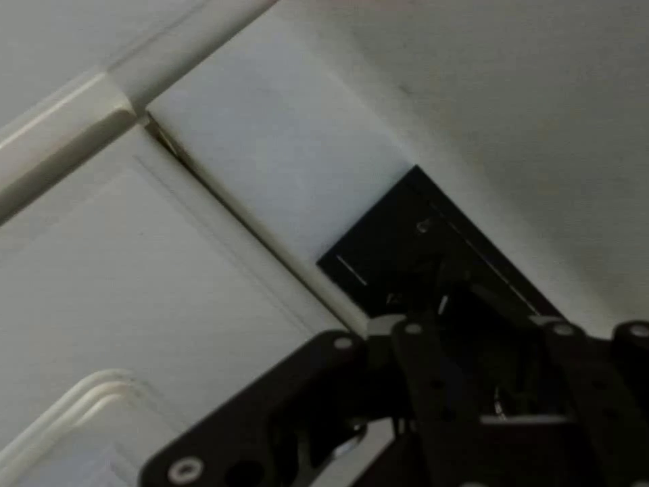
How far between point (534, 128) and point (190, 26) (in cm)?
13.0

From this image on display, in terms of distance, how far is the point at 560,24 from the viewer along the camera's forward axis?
5.07 inches

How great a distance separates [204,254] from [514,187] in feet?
0.36

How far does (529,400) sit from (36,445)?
14.4 cm

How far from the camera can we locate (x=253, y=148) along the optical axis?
175mm

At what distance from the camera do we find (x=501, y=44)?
0.14 metres

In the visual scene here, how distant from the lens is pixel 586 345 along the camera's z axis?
0.362ft

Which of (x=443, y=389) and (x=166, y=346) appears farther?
(x=166, y=346)

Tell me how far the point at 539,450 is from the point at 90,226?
149mm

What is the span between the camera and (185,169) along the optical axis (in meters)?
0.18

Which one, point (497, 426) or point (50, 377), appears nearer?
point (497, 426)

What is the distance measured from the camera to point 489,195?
0.17 m

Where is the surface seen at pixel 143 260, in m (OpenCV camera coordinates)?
(-0.060, 0.006, 0.170)

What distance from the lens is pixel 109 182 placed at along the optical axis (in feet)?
0.57

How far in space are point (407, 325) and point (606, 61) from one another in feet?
0.29

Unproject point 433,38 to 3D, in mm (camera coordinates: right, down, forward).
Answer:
(34, -64, 154)

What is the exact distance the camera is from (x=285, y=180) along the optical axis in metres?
0.17

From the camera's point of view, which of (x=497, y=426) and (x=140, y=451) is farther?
(x=140, y=451)

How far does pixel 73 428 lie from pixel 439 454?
13.0 cm

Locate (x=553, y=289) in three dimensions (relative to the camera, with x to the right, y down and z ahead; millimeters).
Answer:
(82, 16, 173)

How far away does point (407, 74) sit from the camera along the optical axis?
6.59 inches
